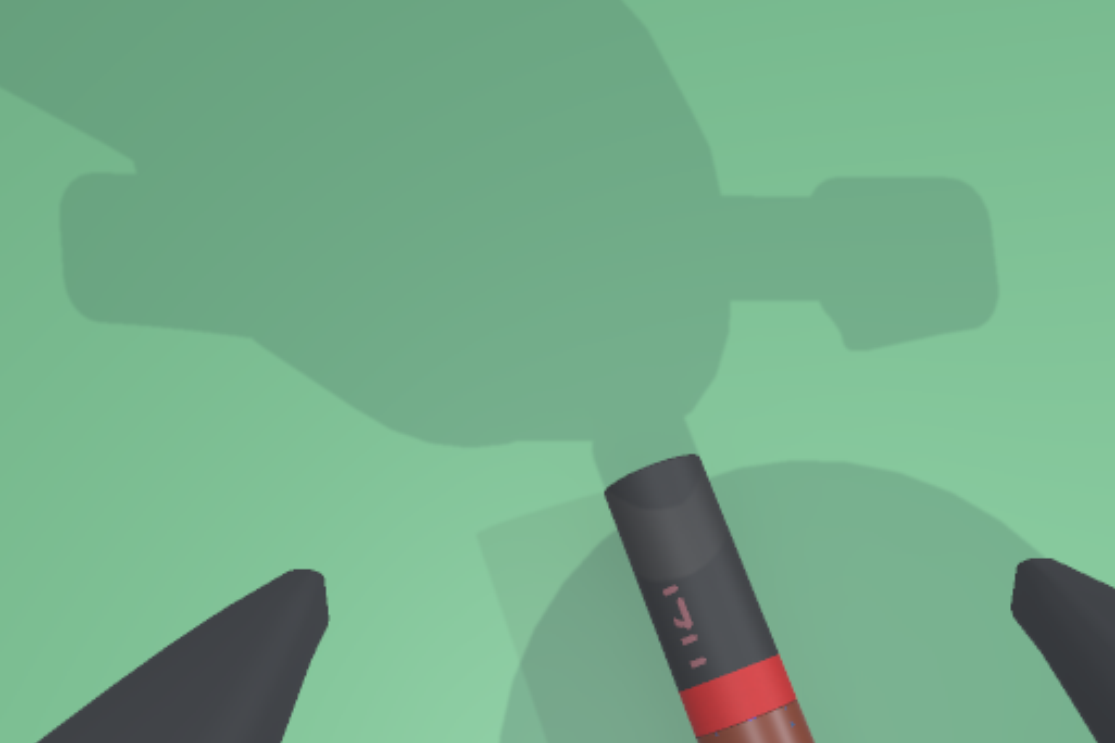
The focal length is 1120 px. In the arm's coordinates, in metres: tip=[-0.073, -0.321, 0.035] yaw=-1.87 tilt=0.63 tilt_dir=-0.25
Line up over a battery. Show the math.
Battery: at (722, 655)
Where the gripper would land if lowered straight down: (663, 618)
Gap right in the picture ~ 0.009 m
Gap up in the picture ~ -0.007 m
Picture right, in the arm's axes = (cos(yaw), sin(yaw)) = (cos(-1.87), sin(-1.87)) = (-0.295, -0.956)
Picture up, in the arm's axes = (-sin(yaw), cos(yaw)) = (0.956, -0.295)
Move = gap right * picture right + gap up * picture up = 0.009 * (-0.295, -0.956) + (-0.007) * (0.956, -0.295) = (-0.009, -0.007) m
New position = tip + move = (-0.073, -0.321) + (-0.009, -0.007) = (-0.082, -0.328) m
Distance to move = sqrt((-0.009)**2 + (-0.007)**2) = 0.011 m
Lined up before moving (within 0.02 m)? 0.011 < 0.02, so yes
